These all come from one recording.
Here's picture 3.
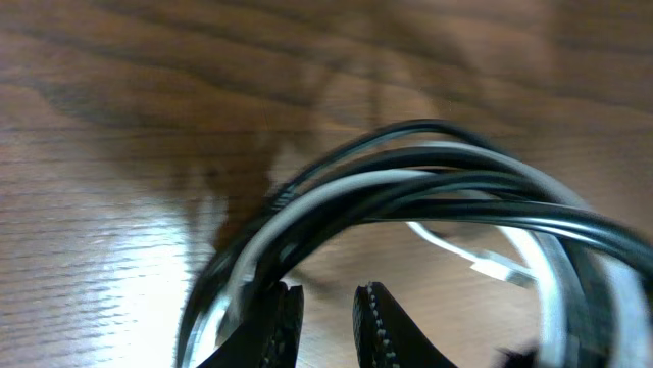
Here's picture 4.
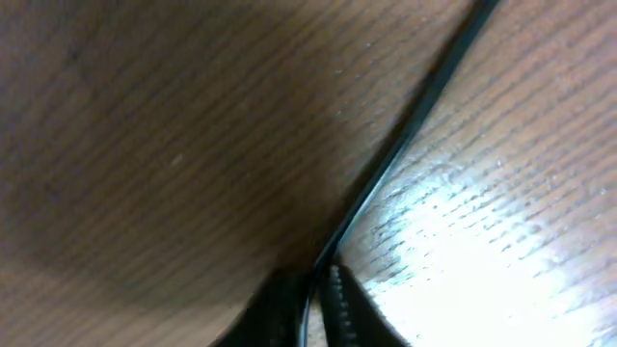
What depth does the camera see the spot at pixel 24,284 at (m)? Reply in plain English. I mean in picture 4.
Its depth is about 0.097 m.
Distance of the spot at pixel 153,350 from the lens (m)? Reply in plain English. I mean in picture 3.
Close to 0.131 m.
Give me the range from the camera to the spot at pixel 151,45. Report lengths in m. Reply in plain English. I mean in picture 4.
0.078 m.
